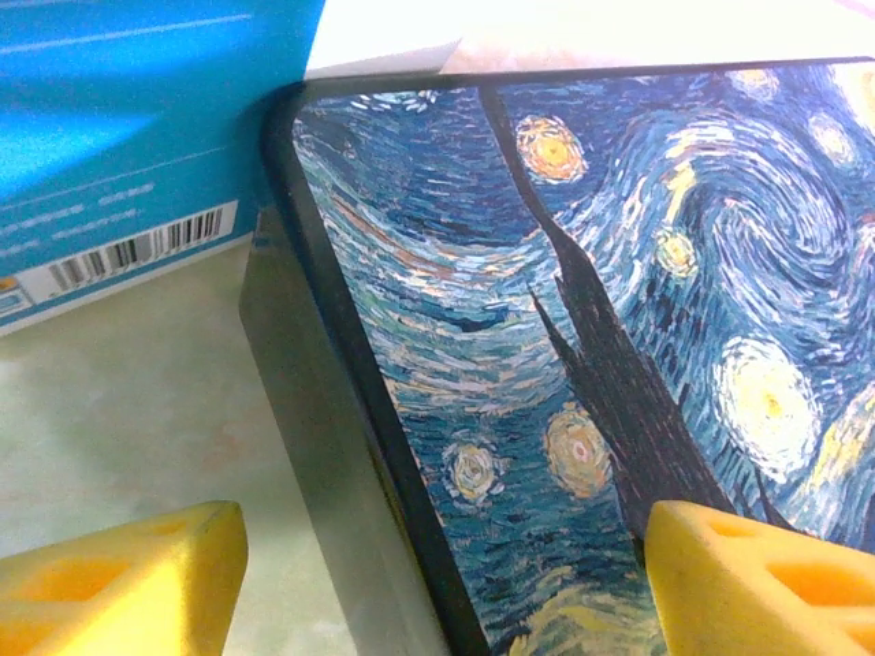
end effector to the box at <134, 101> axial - 1.8 centimeters.
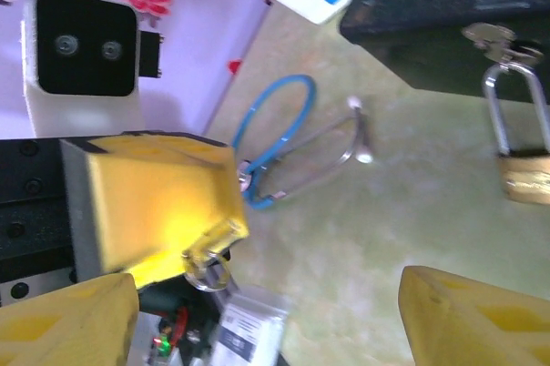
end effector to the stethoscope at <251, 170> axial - 32.4 centimeters.
